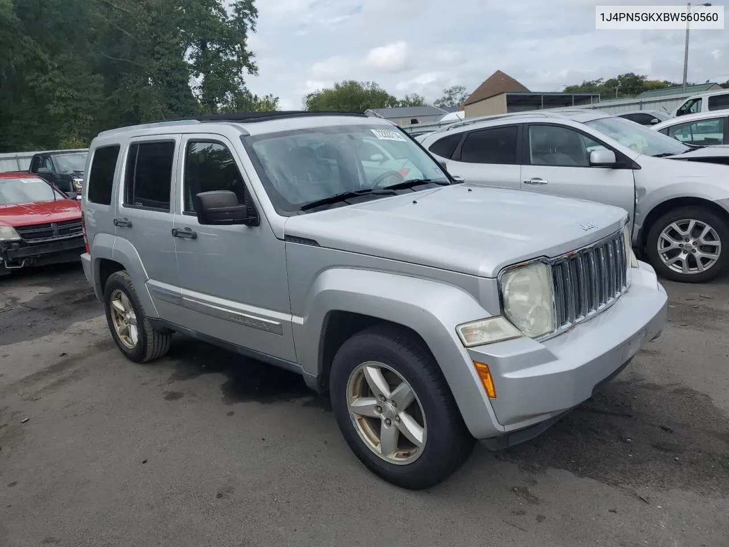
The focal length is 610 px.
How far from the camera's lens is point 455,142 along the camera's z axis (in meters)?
7.77

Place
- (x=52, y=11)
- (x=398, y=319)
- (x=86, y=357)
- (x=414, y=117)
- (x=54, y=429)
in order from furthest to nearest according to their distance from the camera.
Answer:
(x=414, y=117) > (x=52, y=11) > (x=86, y=357) > (x=54, y=429) > (x=398, y=319)

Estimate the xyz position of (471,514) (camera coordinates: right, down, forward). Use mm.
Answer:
(509, 1150, 2926)

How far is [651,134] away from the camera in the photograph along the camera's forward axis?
24.1ft

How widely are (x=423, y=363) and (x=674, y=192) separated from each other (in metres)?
4.59

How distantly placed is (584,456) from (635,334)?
29.6 inches

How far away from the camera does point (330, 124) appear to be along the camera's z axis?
4.24 metres

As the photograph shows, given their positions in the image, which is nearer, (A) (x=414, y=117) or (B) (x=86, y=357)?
(B) (x=86, y=357)

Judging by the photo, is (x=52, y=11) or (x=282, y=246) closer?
(x=282, y=246)

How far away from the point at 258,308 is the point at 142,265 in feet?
4.93

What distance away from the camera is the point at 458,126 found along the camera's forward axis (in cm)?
790

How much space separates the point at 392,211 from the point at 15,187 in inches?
370

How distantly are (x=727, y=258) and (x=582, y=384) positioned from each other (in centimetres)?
431

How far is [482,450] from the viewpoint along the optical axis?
349cm

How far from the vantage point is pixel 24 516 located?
322cm

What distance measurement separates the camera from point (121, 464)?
3.65 meters

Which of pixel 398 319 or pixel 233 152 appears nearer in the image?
pixel 398 319

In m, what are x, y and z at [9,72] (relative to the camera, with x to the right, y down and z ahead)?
(-18.78, -10.61, 32.44)

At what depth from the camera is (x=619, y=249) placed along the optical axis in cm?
347

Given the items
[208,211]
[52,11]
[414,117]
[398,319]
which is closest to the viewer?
[398,319]

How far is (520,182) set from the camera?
7.04 metres

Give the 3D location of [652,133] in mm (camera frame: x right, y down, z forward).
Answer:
(3488, -1697, 7418)

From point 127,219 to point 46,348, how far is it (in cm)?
211
